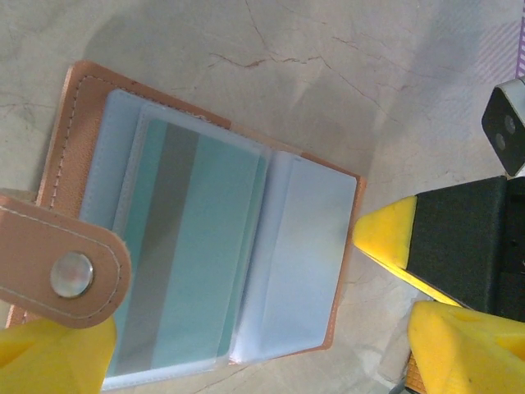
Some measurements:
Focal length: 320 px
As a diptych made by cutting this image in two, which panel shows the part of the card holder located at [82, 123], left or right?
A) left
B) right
A

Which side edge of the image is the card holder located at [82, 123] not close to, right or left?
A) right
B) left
A

